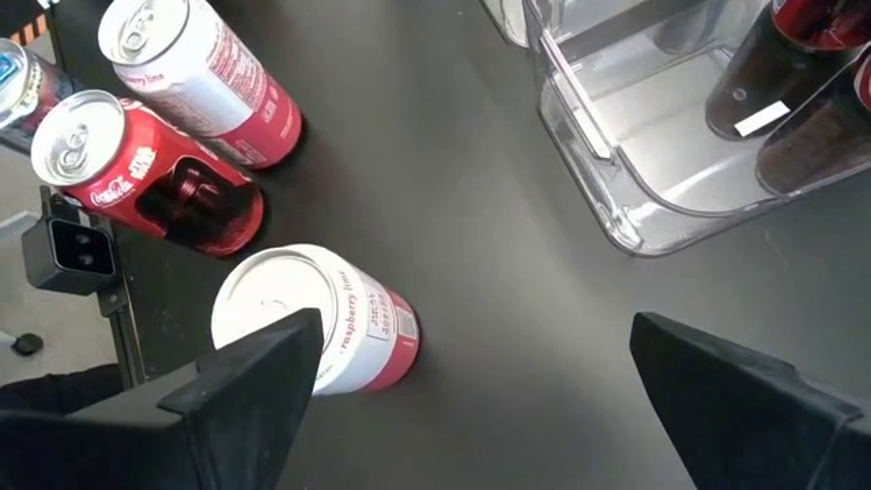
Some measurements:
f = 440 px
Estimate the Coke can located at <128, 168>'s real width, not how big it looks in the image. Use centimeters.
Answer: 6.0
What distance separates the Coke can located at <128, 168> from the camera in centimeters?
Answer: 22.1
